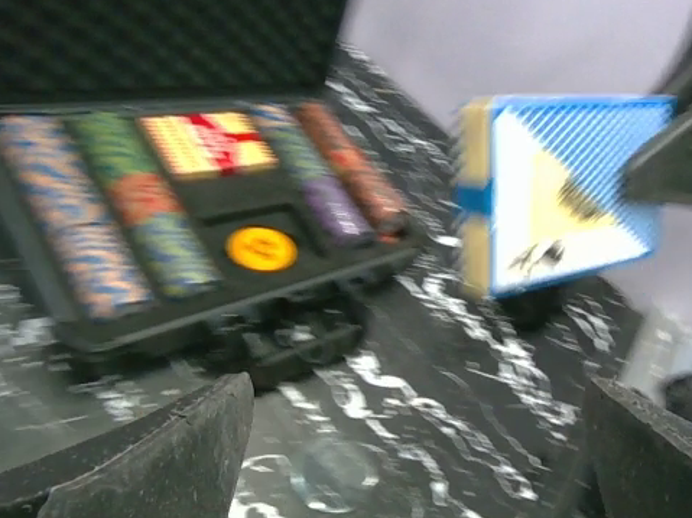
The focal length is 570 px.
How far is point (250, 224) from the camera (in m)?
0.493
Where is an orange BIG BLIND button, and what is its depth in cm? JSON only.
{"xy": [263, 250], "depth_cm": 48.5}
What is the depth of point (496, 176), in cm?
18.9
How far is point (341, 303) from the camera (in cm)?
54.6
